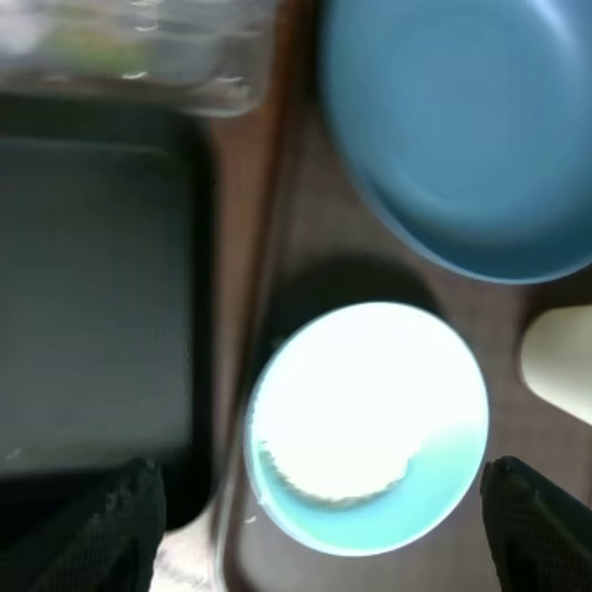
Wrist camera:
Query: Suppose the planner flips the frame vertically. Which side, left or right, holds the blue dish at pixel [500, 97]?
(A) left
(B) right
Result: B
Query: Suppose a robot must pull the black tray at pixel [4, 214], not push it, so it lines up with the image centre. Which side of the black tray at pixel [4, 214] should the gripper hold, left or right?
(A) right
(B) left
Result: A
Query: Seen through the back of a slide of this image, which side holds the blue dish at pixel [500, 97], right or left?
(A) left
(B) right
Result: A
